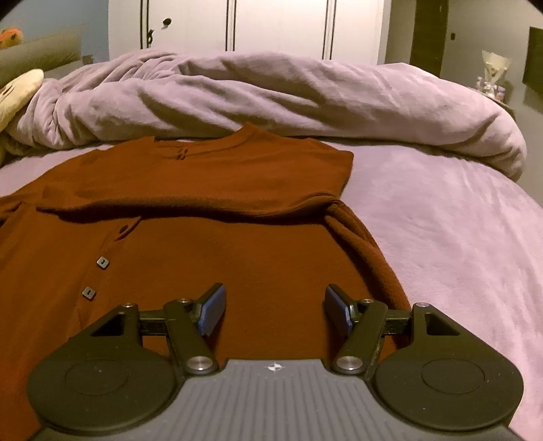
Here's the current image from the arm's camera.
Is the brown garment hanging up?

No, it's lying flat.

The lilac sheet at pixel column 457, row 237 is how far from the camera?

22.9 cm.

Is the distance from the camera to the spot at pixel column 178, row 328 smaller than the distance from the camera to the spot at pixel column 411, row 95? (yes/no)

Yes.

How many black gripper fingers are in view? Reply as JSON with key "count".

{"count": 2}

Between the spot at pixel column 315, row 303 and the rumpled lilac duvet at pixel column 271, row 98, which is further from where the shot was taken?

The rumpled lilac duvet at pixel column 271, row 98.

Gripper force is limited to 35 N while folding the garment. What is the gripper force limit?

The gripper force limit is 35 N.

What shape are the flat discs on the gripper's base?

Round, slightly oval

